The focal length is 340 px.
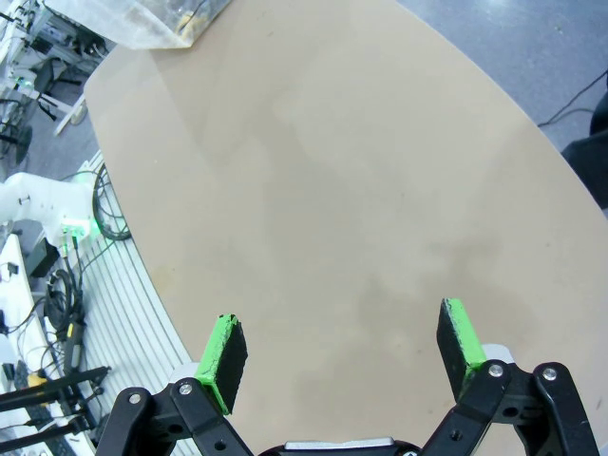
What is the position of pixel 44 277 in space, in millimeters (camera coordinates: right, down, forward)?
(-832, 139, 869)

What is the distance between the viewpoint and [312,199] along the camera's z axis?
457 millimetres

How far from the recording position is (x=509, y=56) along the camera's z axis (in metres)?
1.203

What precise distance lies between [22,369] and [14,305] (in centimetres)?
21.3

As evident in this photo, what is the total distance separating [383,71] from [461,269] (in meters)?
0.290

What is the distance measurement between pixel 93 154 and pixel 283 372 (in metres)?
2.308

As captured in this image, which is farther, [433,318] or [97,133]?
[97,133]

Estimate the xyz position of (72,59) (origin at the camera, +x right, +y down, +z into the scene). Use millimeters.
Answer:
(-1636, -1233, 1799)

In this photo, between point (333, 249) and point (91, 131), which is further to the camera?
point (91, 131)

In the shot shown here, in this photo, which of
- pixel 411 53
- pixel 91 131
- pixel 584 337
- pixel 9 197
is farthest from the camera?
pixel 91 131

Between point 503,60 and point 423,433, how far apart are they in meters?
1.519

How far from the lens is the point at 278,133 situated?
485 mm

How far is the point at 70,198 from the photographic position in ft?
2.437

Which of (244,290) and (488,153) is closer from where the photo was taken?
(488,153)

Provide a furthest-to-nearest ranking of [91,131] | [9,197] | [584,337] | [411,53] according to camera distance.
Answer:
[91,131]
[9,197]
[411,53]
[584,337]

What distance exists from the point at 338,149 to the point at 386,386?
316 millimetres

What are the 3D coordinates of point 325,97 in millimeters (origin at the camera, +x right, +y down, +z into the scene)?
(30, -197, 468)

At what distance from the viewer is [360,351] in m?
0.413

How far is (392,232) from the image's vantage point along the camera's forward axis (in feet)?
1.369

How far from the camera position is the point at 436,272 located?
15.53 inches

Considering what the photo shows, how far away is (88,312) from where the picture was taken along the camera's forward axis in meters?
0.767

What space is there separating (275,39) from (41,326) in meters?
1.004

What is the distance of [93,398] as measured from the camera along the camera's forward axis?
0.738 m
